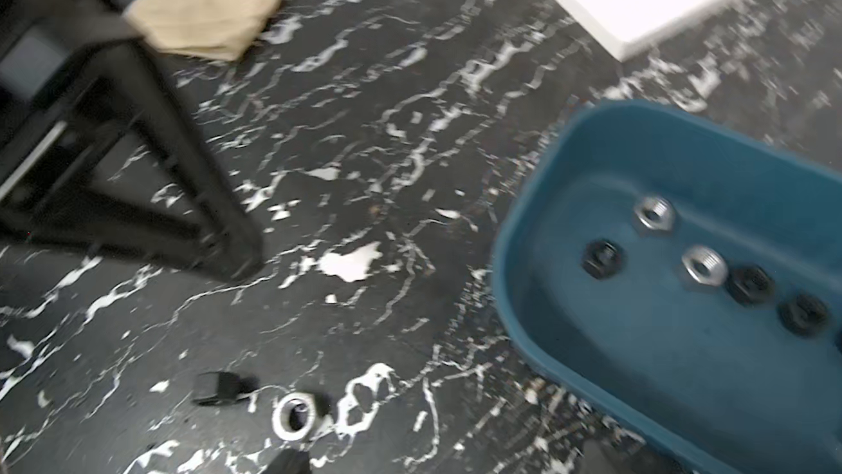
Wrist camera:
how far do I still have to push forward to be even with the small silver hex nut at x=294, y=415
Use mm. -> ~113 mm.
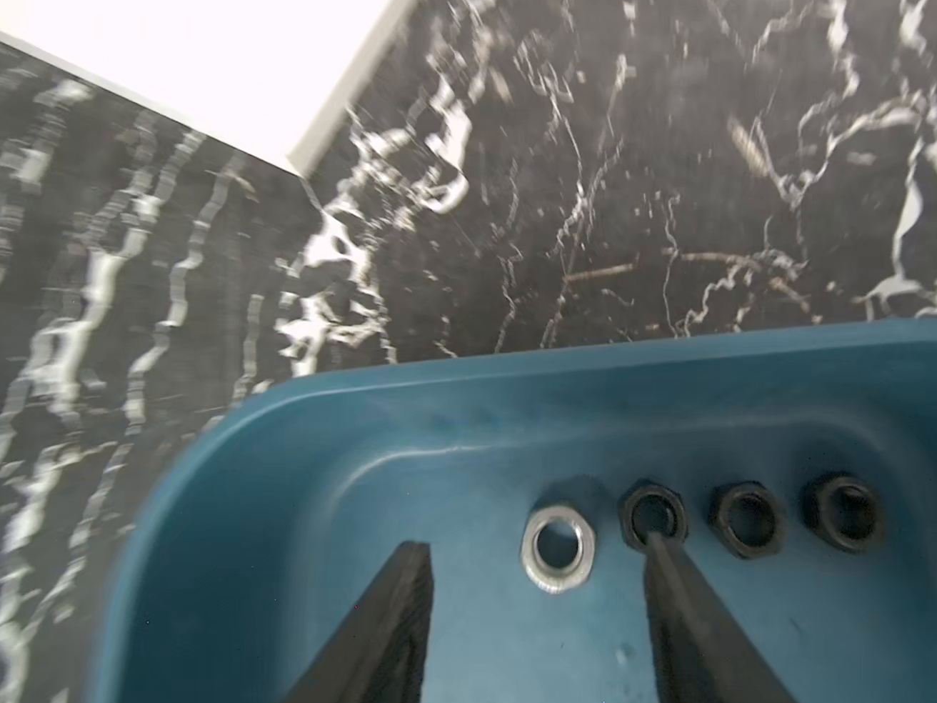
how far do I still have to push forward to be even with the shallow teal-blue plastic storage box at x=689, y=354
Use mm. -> ~38 mm.
